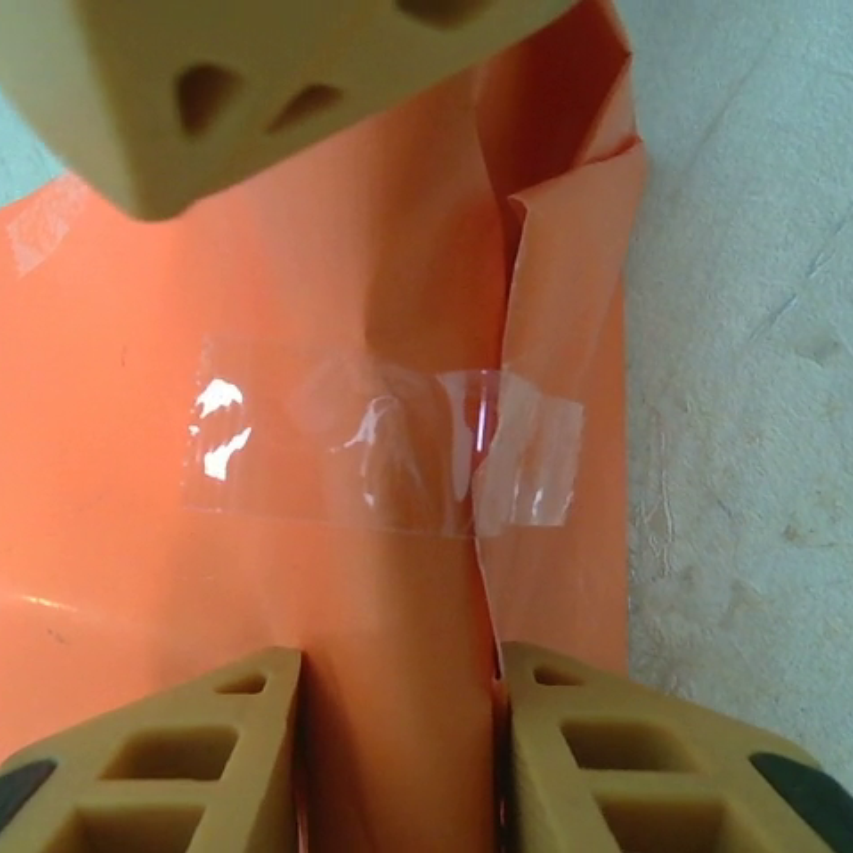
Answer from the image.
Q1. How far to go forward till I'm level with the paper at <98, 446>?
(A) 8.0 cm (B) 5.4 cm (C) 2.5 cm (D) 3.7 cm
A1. (D)

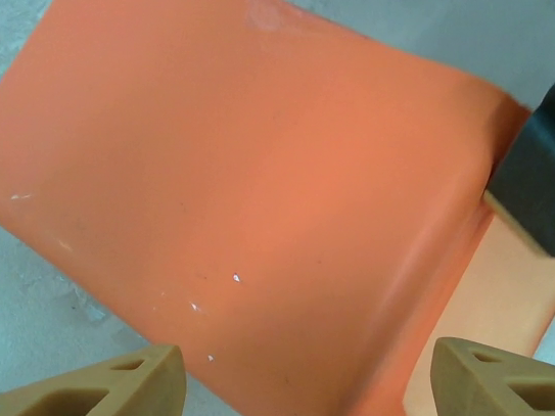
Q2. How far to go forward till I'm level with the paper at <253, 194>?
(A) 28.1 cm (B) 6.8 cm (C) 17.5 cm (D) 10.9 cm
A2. (B)

